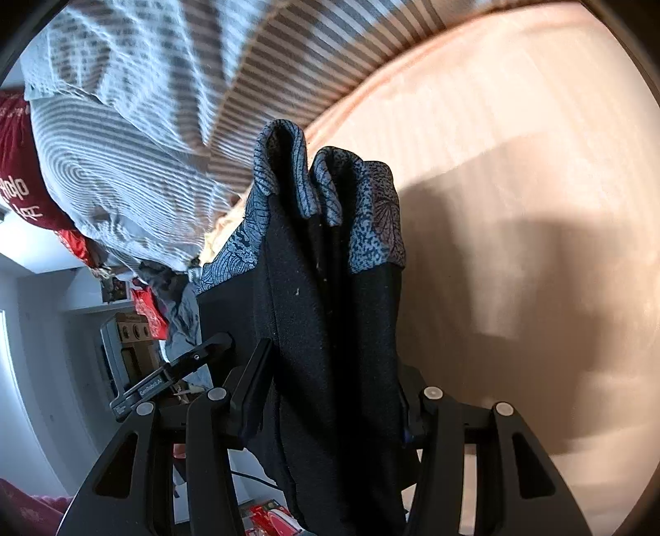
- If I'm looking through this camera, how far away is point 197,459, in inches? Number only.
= 1.8
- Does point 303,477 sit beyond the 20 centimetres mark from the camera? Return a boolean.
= False
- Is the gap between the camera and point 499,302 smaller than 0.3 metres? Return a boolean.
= True
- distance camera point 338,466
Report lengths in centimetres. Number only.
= 7.8
